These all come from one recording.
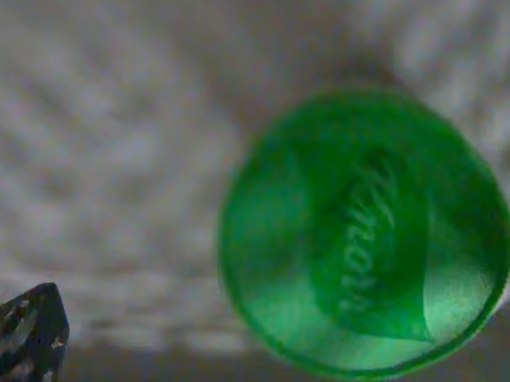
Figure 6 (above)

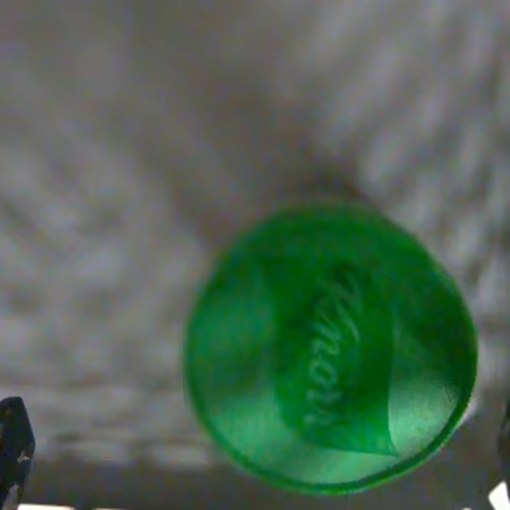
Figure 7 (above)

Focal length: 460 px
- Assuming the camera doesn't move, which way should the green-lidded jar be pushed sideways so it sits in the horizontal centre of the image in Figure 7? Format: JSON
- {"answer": "left"}
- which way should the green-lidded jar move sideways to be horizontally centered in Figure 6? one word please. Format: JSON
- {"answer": "left"}
